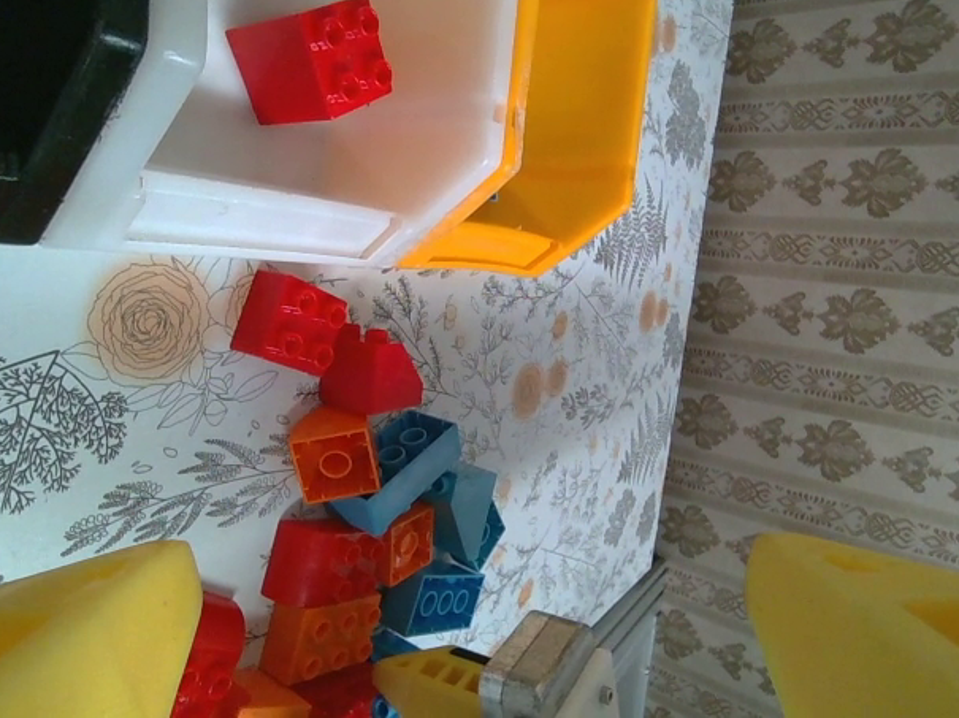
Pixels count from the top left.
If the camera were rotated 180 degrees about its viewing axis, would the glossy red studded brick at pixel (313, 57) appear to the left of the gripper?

no

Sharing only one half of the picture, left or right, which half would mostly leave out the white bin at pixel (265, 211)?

right

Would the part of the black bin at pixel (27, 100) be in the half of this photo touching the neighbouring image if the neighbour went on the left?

yes

